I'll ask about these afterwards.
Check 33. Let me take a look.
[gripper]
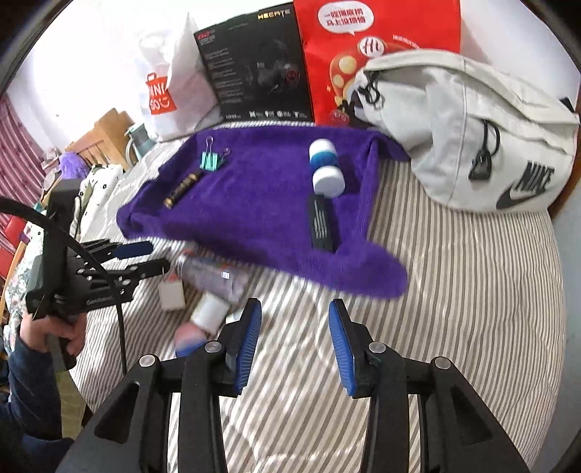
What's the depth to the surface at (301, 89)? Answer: 12.3 inches.
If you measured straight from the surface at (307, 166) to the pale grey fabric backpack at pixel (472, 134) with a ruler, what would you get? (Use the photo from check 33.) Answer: 8.5 inches.
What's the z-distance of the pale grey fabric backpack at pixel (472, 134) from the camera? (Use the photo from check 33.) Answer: 5.6 inches.
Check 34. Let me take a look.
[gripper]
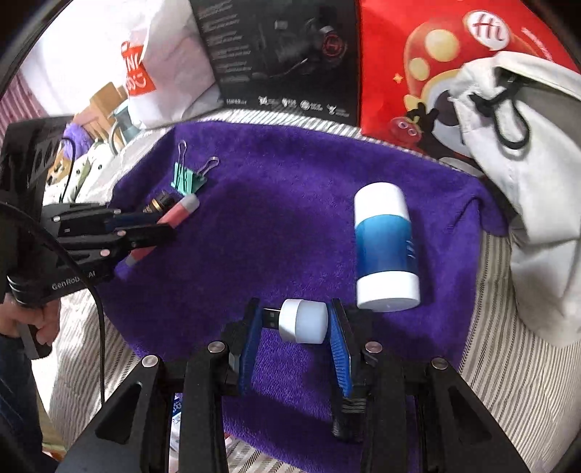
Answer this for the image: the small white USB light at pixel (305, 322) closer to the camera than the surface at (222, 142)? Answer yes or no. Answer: Yes.
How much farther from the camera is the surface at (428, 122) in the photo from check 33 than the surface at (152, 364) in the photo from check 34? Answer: 4.7 inches.
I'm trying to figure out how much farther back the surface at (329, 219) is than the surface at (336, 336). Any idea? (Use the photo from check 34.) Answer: 2.7 inches.
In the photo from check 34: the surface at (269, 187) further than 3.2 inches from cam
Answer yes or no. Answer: Yes.
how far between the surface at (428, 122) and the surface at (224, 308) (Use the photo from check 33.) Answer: 11.1 inches.
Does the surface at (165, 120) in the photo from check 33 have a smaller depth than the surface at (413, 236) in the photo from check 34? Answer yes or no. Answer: No.
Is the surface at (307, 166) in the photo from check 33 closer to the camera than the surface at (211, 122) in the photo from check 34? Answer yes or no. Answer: No.
